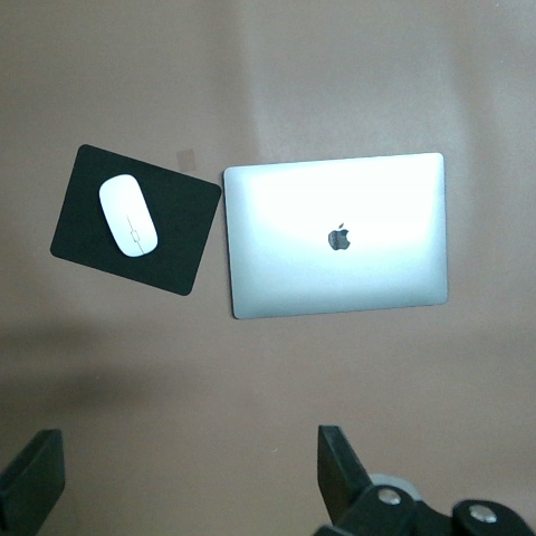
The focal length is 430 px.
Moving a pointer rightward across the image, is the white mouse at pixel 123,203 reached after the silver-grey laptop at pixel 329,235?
no

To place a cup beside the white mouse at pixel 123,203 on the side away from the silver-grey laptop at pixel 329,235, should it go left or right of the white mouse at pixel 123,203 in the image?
left

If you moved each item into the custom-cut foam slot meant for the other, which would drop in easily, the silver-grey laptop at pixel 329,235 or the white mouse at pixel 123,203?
the white mouse

